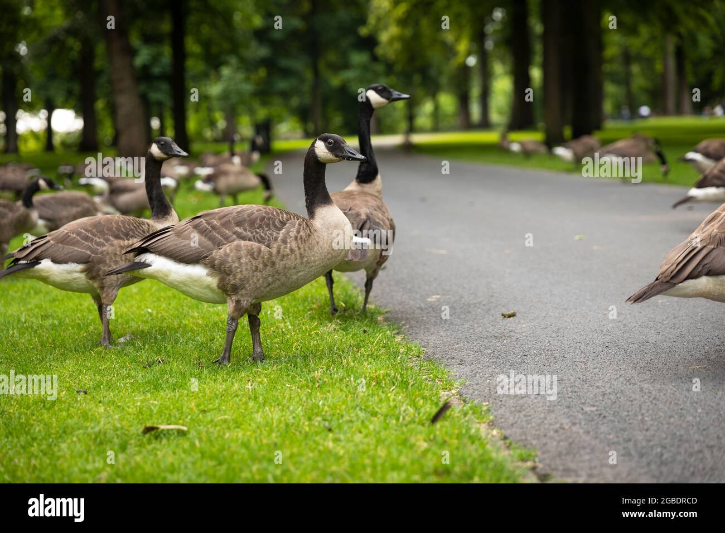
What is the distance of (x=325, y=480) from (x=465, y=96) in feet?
210

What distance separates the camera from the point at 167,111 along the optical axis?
60.2 m

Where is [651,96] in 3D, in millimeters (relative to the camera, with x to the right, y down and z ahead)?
(30747, -18057, 76500)

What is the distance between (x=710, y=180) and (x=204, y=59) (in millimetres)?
30682

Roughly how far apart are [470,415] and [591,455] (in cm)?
80

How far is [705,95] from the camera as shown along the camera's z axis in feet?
213

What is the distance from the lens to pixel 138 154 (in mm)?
22016

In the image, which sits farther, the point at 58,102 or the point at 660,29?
the point at 58,102

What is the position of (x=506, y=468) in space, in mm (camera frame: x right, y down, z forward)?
(726, 1015, 3623)

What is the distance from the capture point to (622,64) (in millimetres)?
69688

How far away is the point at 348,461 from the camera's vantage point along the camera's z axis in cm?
372

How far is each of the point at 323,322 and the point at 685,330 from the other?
3.20 meters

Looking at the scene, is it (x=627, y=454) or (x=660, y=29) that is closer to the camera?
(x=627, y=454)

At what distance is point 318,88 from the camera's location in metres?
43.7

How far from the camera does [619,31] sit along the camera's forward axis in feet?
128

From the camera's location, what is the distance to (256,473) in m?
3.65

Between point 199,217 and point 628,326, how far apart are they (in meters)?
3.79

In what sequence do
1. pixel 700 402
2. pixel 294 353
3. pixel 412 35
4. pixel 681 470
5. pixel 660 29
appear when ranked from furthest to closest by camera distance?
pixel 412 35 → pixel 660 29 → pixel 294 353 → pixel 700 402 → pixel 681 470

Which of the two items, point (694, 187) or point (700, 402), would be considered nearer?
point (700, 402)

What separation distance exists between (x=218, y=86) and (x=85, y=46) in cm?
1118

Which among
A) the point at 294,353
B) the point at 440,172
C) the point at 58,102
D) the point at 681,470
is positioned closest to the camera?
the point at 681,470

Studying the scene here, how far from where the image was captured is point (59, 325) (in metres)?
7.25

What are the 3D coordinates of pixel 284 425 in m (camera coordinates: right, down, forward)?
(-0.46, 0.94, 4.25)
